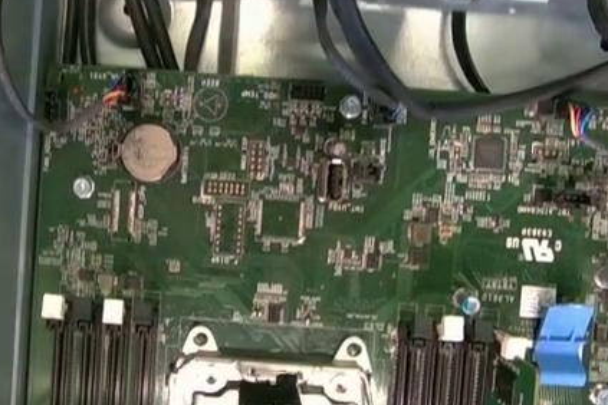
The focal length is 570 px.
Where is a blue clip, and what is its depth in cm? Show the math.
Pixel: (564, 333)
Opposite edges: (557, 385), (567, 305)
Apparent size = √((567 − 557)² + (385 − 305)²) = 81 px
Real size ≈ 2.9 cm
Distance = focal length × real size / apparent size = 570 × 2.9 / 81 = 20.4 cm
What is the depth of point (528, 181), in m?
0.21
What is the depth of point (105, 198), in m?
0.21
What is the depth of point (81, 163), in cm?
20.7
